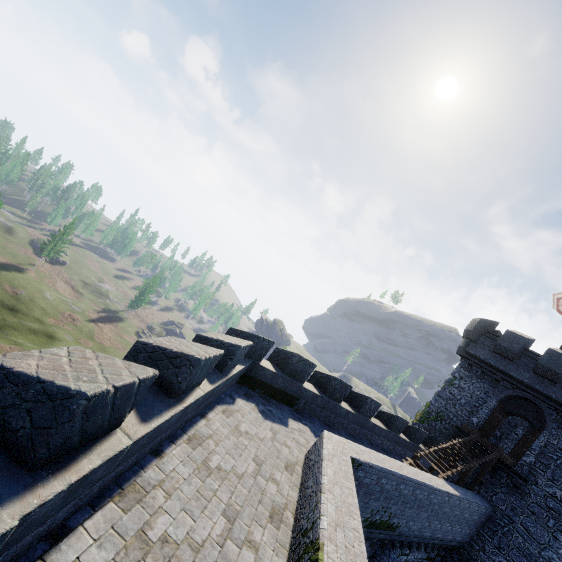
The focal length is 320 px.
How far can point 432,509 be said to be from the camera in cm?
1423

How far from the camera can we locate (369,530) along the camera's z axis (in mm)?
11910

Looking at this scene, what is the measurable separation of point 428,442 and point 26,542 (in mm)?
24694

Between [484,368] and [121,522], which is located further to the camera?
[484,368]

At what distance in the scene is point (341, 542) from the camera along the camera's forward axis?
5273mm

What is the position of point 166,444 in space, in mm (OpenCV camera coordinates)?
(-2276, 3259, 6185)

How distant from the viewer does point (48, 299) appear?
220 ft

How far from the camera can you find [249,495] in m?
6.47

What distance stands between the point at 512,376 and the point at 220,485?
22.9 meters

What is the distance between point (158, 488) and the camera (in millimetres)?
5109

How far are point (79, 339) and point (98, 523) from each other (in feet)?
227

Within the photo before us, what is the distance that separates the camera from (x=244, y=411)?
32.9 feet

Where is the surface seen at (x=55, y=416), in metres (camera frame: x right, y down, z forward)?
(-2.10, 1.27, 2.89)

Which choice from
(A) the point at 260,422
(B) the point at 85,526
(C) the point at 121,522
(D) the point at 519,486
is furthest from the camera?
(D) the point at 519,486

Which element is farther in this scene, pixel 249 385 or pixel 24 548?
pixel 249 385

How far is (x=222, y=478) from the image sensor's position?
6.42m

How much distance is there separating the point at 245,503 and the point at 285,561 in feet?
3.86

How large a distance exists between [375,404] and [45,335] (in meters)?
61.5

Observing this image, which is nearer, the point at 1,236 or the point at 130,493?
the point at 130,493

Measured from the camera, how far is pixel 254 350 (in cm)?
1158

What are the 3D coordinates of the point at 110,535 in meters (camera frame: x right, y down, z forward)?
(-2.18, 3.26, 3.94)

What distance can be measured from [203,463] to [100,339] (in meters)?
70.7

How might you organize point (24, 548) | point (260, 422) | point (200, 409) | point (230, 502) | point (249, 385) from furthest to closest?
point (249, 385)
point (260, 422)
point (200, 409)
point (230, 502)
point (24, 548)
